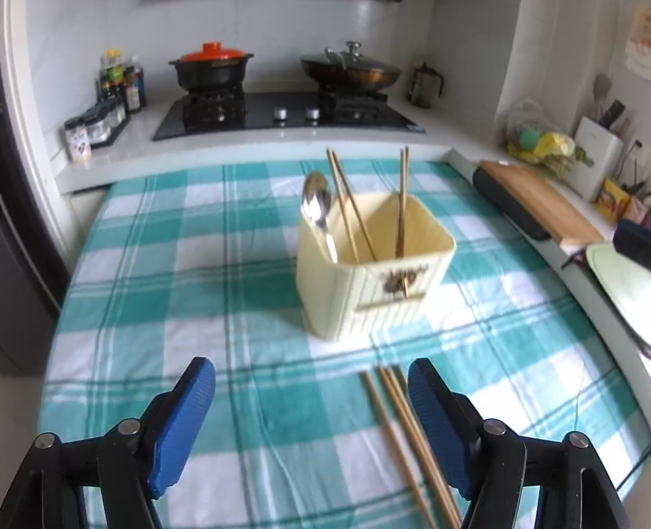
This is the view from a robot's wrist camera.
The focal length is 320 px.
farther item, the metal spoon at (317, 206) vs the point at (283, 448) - The metal spoon at (317, 206)
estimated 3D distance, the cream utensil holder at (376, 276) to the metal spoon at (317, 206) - 112 mm
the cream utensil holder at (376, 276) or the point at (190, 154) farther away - The point at (190, 154)
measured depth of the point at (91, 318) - 350 mm
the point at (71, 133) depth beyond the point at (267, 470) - 268 mm
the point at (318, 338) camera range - 383 mm
